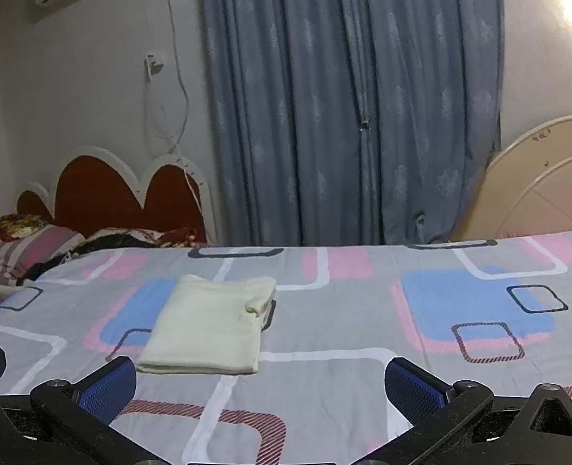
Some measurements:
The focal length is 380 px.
The spot at x=395, y=137 or the spot at x=265, y=391: which one is nearer the camera?
=> the spot at x=265, y=391
Need the camera-distance difference: the spot at x=27, y=85 minus the spot at x=104, y=238.
=> 0.32 meters
What's the depth to the spot at x=129, y=249?
=> 1.03 meters
Tell me the distance from the viewpoint to the spot at x=99, y=211.
=> 1.95 meters
What depth does the camera see the spot at x=151, y=415 at?
=> 0.42 meters
Measure how far the spot at x=27, y=85 and the spot at x=104, y=238 are from each other.
=> 1.33 meters
